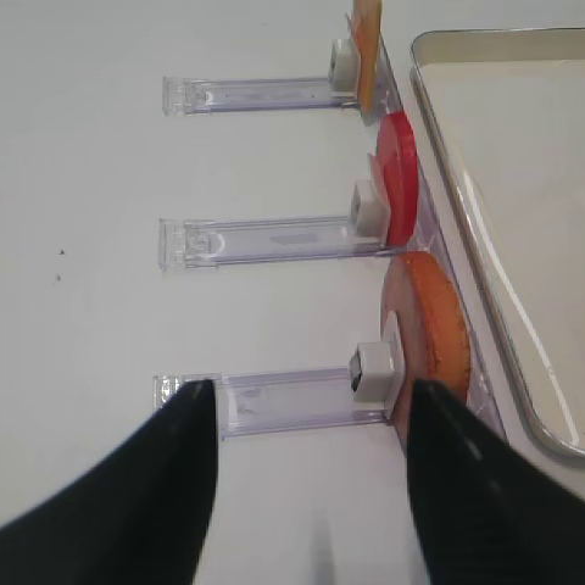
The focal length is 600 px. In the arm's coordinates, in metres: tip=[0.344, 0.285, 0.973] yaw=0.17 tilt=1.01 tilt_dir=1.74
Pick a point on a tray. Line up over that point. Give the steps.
Tray: pixel (564, 128)
Going straight down, the gripper lands at: (308, 582)
Error right in the picture ~ 0.202 m
Error up in the picture ~ 0.312 m
Picture right, in the arm's axes = (cos(yaw), sin(yaw)) = (cos(0.17), sin(0.17)) = (0.986, 0.169)
Picture up, in the arm's axes = (-sin(yaw), cos(yaw)) = (-0.169, 0.986)
Move = error right * picture right + error up * picture up = 0.202 * (0.986, 0.169) + 0.312 * (-0.169, 0.986) = (0.146, 0.342) m
Goal = tip + move = (0.344, 0.285) + (0.146, 0.342) = (0.490, 0.627) m
Length of the move = sqrt(0.146**2 + 0.342**2) = 0.372 m
Lined up to begin with (within 0.02 m)? 0.372 >= 0.02, so no
